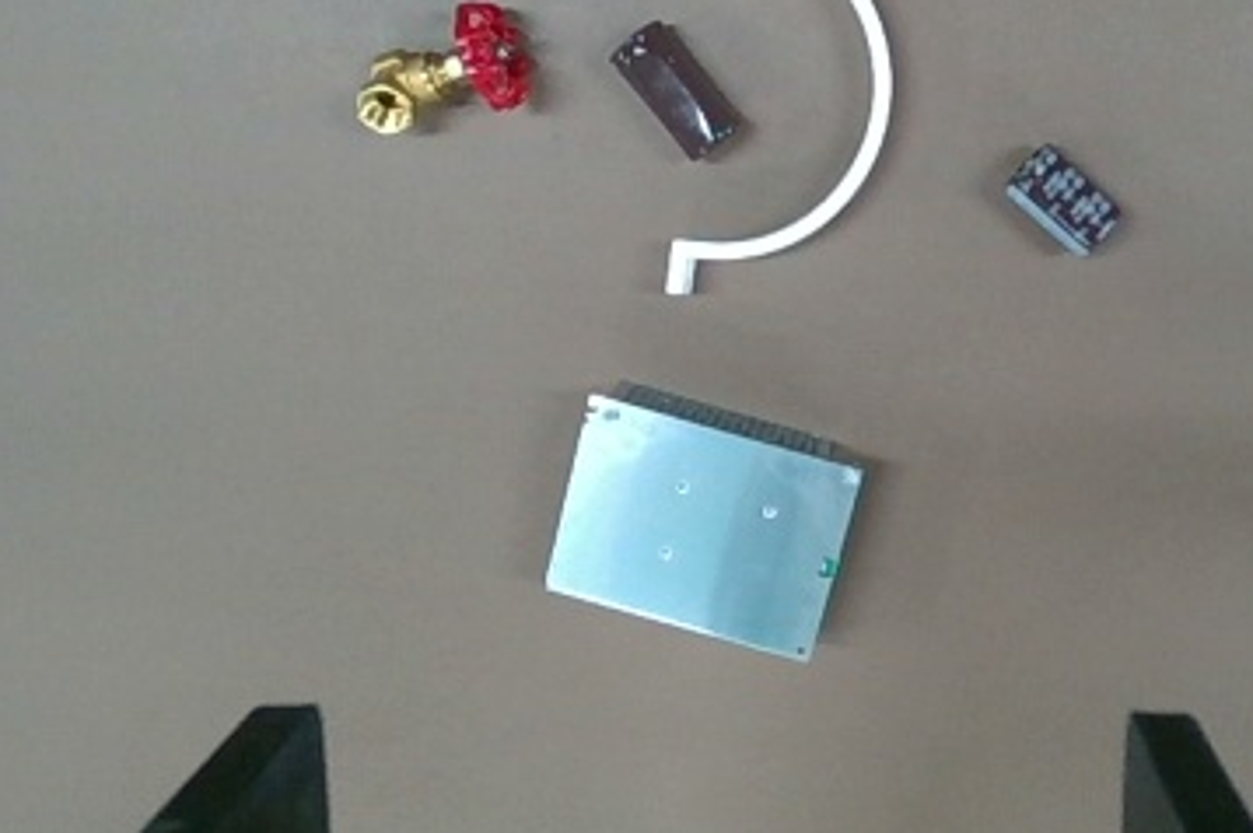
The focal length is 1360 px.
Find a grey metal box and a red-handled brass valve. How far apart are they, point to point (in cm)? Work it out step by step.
Grey metal box: pixel (708, 519), depth: about 62.7 cm
Red-handled brass valve: pixel (491, 64), depth: about 59.9 cm
Gap across the image: about 22.6 cm
Depth gap = 62.7 - 59.9 = 2.8 cm
Total distance = sqrt(gap across the image^2 + depth gap^2) = sqrt(22.6^2 + 2.8^2) = 22.8 cm
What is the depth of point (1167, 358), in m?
0.64
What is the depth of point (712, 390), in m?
0.66
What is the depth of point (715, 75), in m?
0.64
